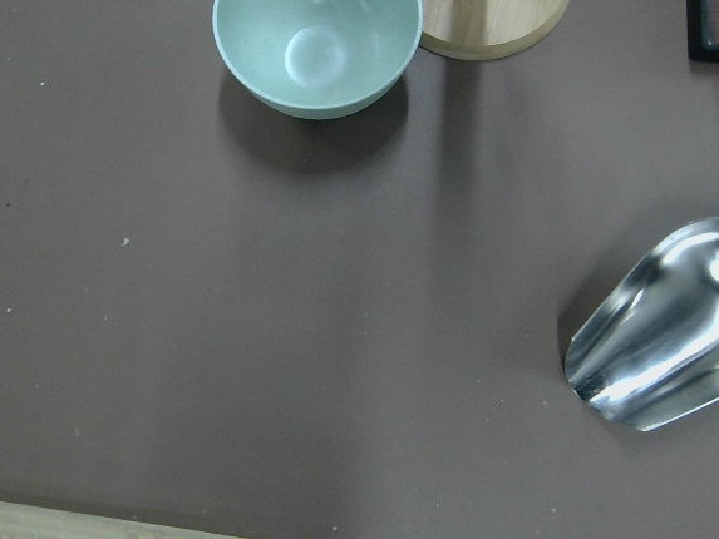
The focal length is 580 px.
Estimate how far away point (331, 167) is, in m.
0.41
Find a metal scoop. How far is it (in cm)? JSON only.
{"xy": [658, 354], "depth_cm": 35.0}
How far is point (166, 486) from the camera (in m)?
0.36
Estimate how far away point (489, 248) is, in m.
0.39
